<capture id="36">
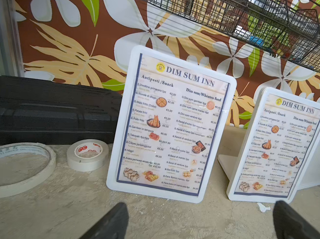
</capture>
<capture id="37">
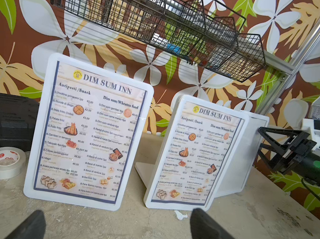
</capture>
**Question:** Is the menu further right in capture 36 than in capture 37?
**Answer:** Yes.

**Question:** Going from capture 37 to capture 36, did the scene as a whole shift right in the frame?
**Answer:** Yes.

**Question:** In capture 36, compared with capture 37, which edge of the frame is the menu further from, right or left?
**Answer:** Left.

